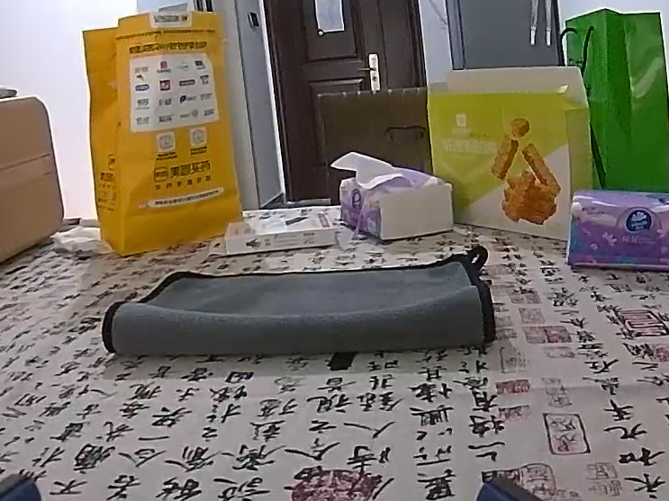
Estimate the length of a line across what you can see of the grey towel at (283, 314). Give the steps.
True size ≈ 29.1 cm
Opposite edges: (102, 331), (491, 296)
Size in the image = √((491 − 102)² + (331 − 296)²) = 391 px
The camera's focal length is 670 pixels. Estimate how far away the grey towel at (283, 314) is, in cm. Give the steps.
Depth = focal length × true size ÷ size in the image = 670 × 29.1 ÷ 391 = 49.9 cm
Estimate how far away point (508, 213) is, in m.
0.76
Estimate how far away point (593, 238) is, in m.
0.58
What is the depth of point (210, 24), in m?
0.82
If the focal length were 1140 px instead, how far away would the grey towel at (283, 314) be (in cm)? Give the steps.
Depth = focal length × true size ÷ size in the image = 1140 × 29.1 ÷ 391 = 84.8 cm
